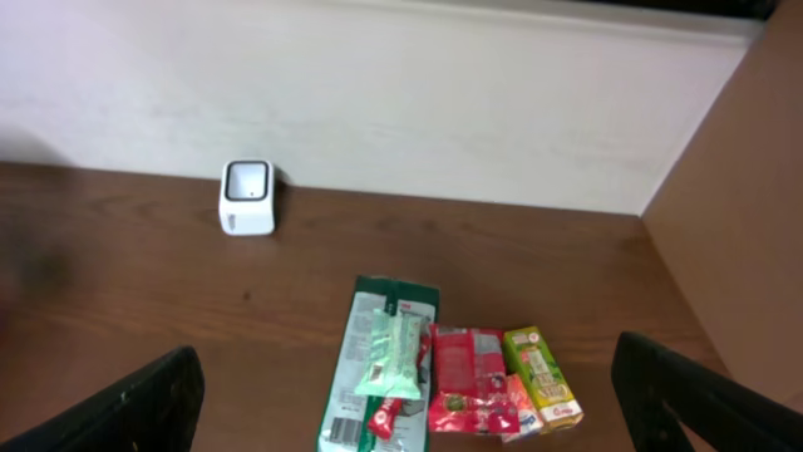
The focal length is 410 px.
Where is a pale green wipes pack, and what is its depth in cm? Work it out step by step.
Position in the image: (389, 381)
Edges: (387, 396), (394, 316)
Apparent span = √((394 - 387)² + (396 - 316)²) = 80 px
Actual span ≈ 11.2 cm
Distance = focal length × actual span / apparent span = 410 × 11.2 / 80 = 57.4 cm
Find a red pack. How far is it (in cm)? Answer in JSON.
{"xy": [472, 408], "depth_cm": 51.1}
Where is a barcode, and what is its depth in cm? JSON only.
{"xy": [346, 427], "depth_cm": 50.2}
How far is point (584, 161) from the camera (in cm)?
77.4
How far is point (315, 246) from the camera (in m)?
0.726
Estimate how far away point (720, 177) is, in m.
0.649
